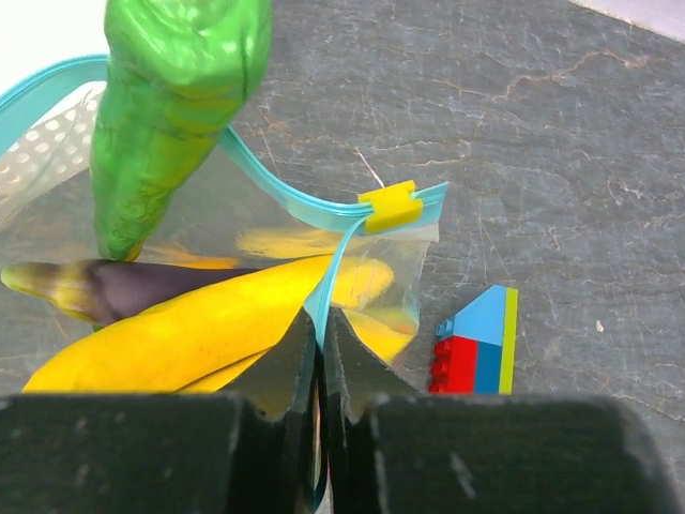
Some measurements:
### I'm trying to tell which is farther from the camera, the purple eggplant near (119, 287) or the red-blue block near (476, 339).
red-blue block

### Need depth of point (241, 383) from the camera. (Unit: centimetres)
8.3

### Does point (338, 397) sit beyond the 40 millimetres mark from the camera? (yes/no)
Yes.

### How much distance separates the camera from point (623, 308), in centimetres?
41.1

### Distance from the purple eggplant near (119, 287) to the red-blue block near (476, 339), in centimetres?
25.0

